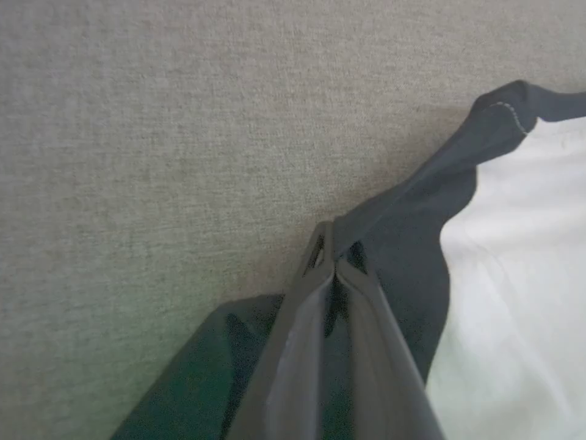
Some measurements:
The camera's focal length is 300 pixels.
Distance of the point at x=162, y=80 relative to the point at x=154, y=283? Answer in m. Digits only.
0.078
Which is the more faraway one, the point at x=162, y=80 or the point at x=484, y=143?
point at x=484, y=143
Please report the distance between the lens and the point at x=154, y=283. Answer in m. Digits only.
0.112
